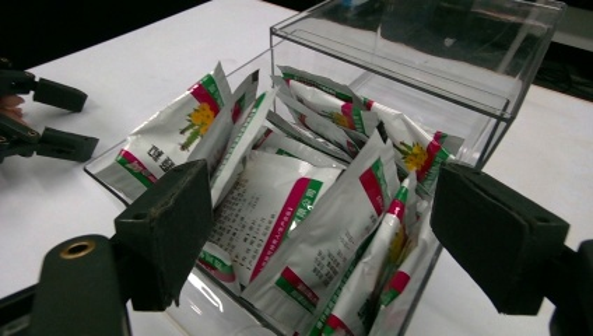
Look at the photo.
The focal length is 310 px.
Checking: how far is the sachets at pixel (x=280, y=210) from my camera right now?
14.3 cm
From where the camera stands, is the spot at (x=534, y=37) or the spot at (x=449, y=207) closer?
The spot at (x=449, y=207)
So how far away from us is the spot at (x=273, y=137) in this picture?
18.3 cm
